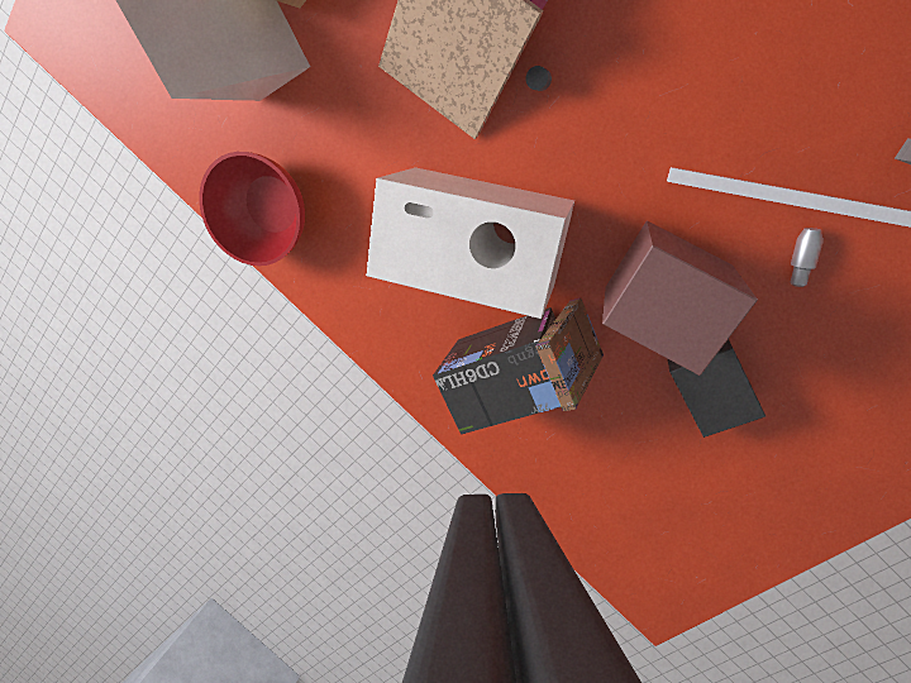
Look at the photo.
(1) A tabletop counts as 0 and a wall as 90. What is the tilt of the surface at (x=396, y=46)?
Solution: Around 28 deg
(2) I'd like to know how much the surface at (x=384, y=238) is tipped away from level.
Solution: Around 0 deg
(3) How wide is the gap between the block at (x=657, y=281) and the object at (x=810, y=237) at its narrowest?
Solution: Around 3.5 cm
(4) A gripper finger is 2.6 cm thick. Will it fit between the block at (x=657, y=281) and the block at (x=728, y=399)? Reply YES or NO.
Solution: NO
